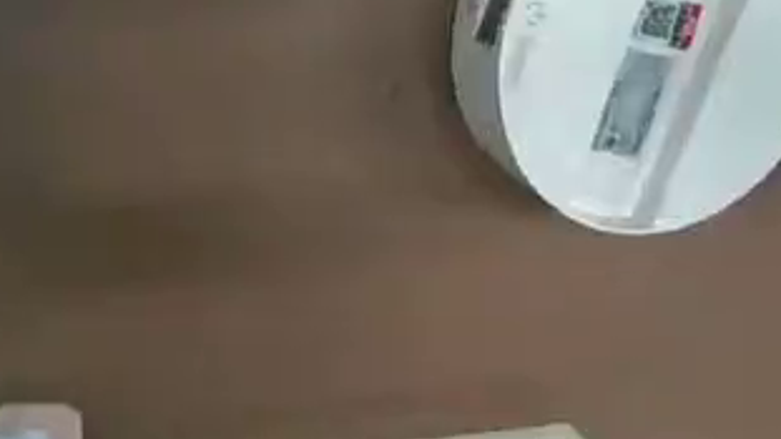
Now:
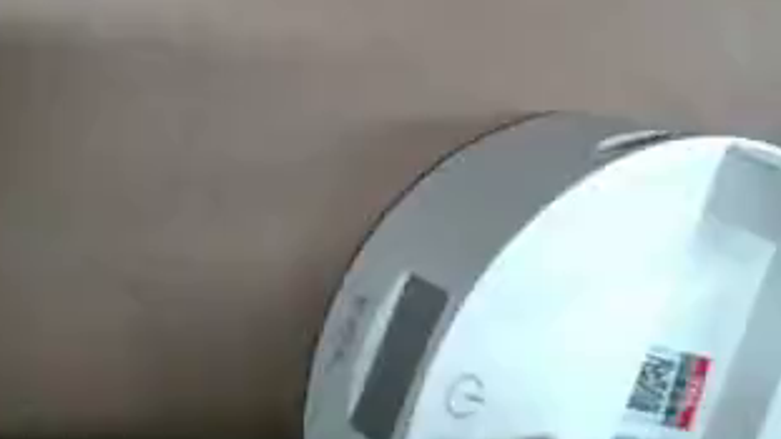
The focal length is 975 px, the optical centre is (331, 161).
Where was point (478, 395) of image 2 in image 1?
[541, 13]
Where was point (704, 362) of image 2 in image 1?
[698, 7]
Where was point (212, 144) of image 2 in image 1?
out of view
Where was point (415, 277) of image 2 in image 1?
out of view
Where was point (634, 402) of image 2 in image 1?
[647, 29]
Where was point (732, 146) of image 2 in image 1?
out of view
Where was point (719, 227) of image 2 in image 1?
out of view
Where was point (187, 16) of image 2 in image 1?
out of view
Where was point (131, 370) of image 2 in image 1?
[352, 17]
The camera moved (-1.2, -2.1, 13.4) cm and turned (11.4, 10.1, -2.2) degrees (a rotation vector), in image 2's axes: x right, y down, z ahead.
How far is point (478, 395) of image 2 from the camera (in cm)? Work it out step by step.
In image 1: (541, 13)
Lens distortion: small
Corrected for the turn = (541, 13) rotated by (-11.4, -10.1, 2.2) degrees = (366, 214)
Disparity in y = 214 - 395 = -181 px
Pixels from centre = 214 - 161 = 53 px
Depth = (focal length * move down - pixels from centre * move ahead) / disparity = (975 * (-2.1) - 53 * 13.4) / (-181) = (-2047.5 - 710.2) / (-181) = -2757.7 / (-181) = 15.2 cm
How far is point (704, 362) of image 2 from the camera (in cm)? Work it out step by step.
In image 1: (698, 7)
Lens distortion: small
Corrected for the turn = (698, 7) rotated by (-11.4, -10.1, 2.2) degrees = (511, 216)
Disparity in x = 511 - 704 = -193 px
Pixels from centre = 511 - 331 = 180 px
Depth = (focal length * move right - pixels from centre * move ahead) / disparity = (975 * (-1.2) - 180 * 13.4) / (-193) = (-1170 - 2412) / (-193) = -3582 / (-193) = 18.6 cm
